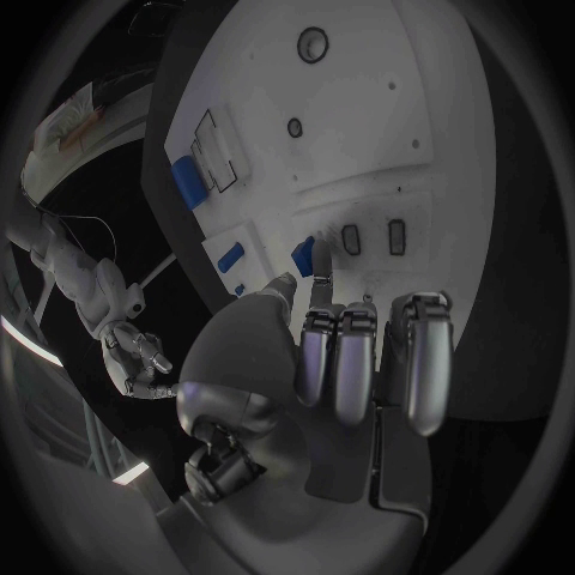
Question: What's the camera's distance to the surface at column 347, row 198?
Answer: From the lens, the surface at column 347, row 198 is about 11.9 centimetres away.

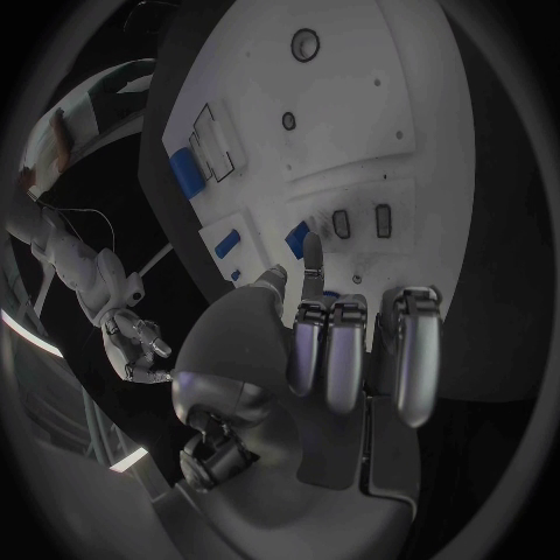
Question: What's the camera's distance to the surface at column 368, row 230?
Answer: From the lens, the surface at column 368, row 230 is about 12.3 centimetres away.

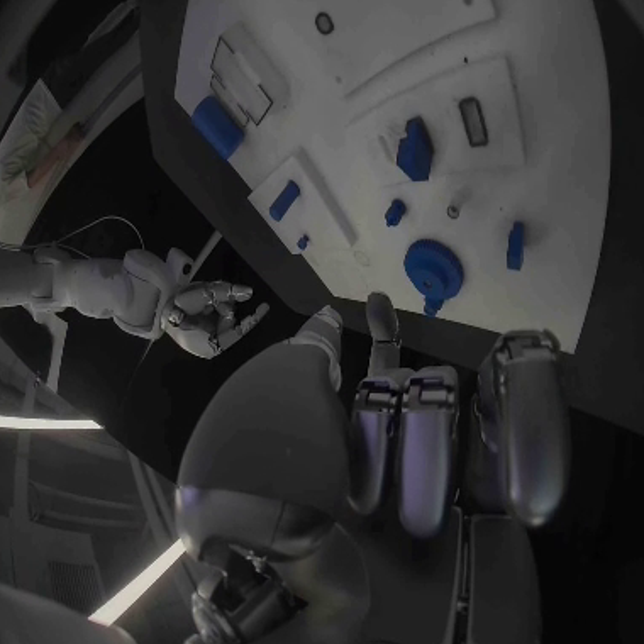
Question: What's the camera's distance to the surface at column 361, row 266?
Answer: From the lens, the surface at column 361, row 266 is about 30.5 centimetres away.

